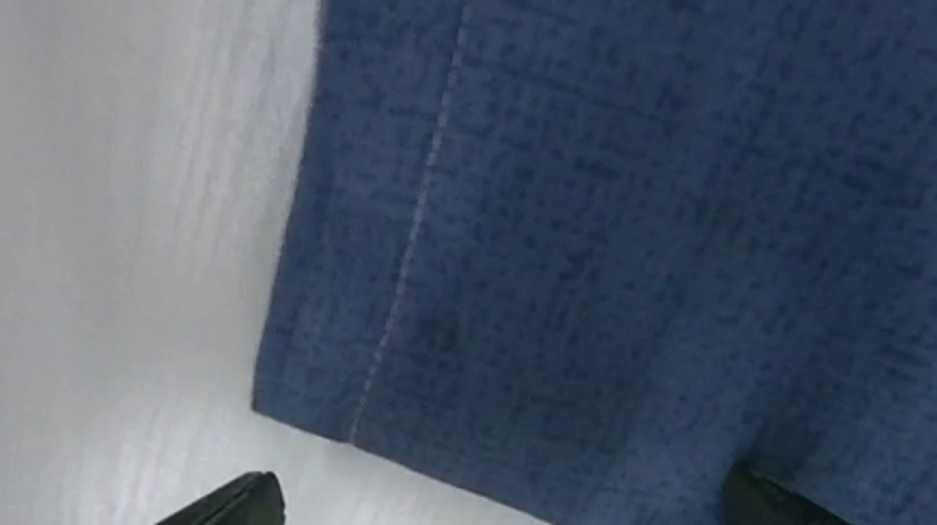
the blue cloth seen at (x=703, y=171) L-R distance from jaws - right 0.029 m
remaining stroke from the jaw tips to the blue cloth seen at (x=703, y=171) - 0.020 m
